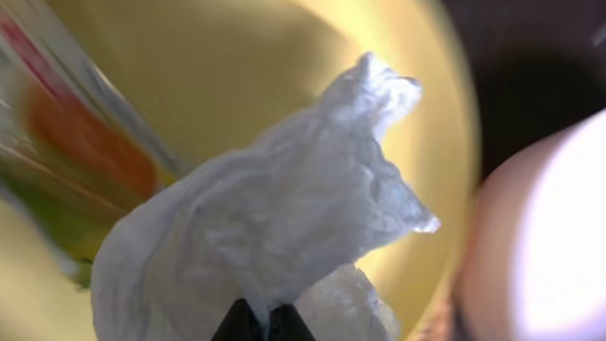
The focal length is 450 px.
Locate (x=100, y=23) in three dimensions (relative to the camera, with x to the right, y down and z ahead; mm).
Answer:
(-72, -52, 151)

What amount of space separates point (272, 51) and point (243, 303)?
0.11 metres

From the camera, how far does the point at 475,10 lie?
196 millimetres

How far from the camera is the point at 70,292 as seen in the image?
140 mm

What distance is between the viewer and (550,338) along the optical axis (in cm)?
19.1

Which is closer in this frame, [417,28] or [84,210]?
[84,210]

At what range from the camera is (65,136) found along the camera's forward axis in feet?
0.42

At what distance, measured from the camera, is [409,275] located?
0.528ft

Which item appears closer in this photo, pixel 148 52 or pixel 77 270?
pixel 77 270

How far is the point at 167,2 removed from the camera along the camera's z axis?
0.16m

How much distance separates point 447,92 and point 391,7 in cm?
3.7

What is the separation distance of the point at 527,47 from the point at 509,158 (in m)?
0.05

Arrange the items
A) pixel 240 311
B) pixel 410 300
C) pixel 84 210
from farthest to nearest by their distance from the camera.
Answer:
1. pixel 410 300
2. pixel 84 210
3. pixel 240 311

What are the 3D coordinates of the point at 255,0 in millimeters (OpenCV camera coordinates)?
(-18, -64, 166)

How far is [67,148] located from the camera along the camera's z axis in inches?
5.04

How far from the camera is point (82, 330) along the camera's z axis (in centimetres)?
13.9

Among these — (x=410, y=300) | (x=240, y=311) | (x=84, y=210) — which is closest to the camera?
(x=240, y=311)

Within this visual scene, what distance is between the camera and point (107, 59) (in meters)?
0.15

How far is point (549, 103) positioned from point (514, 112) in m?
0.02

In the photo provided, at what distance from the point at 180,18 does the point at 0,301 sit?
11.3 centimetres

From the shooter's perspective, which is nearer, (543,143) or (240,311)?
(240,311)

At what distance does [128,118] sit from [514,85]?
6.26 inches

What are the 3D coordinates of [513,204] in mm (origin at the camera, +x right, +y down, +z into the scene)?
(65, 11, 146)
